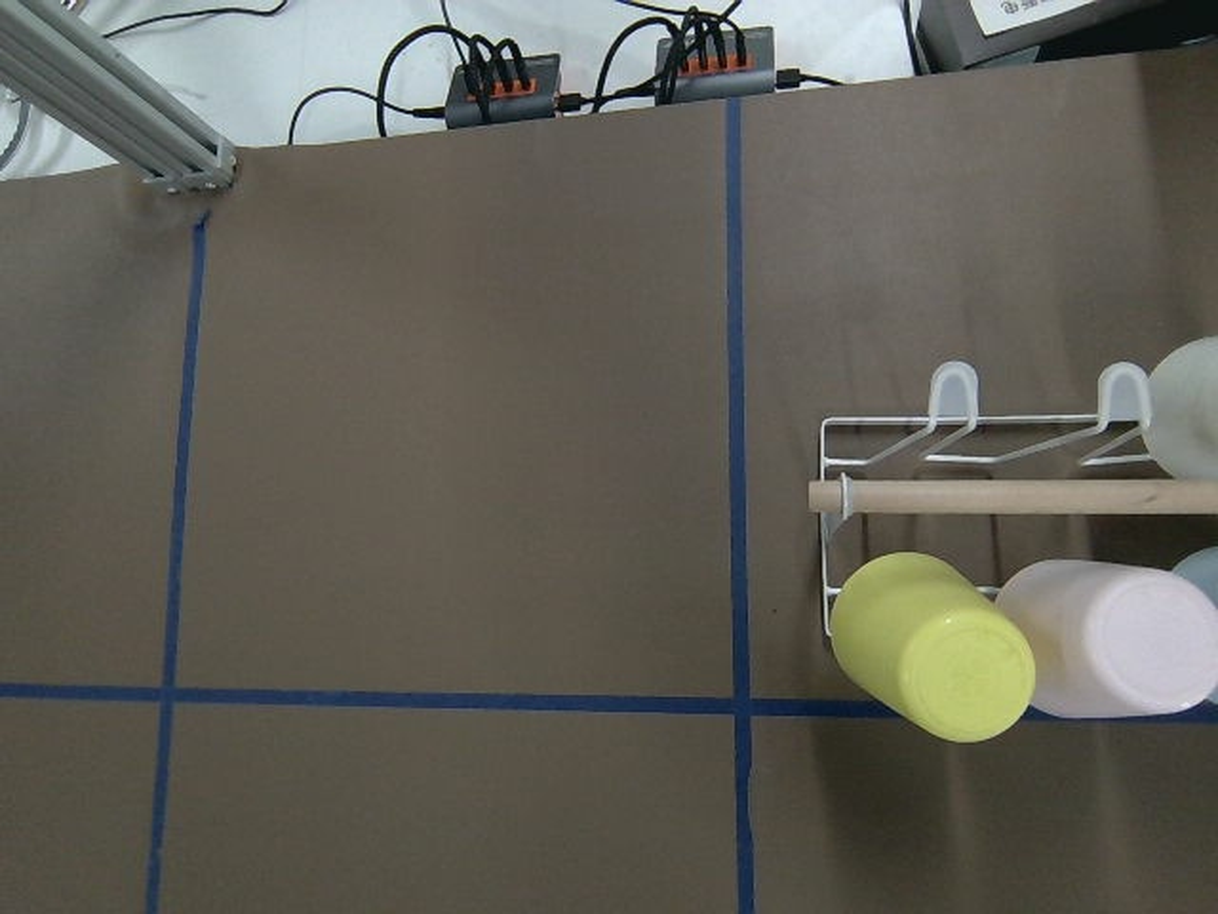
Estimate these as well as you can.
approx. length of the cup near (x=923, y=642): 100 millimeters
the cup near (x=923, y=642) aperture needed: 62 millimeters
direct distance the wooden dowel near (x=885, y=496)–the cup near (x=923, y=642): 62 millimeters
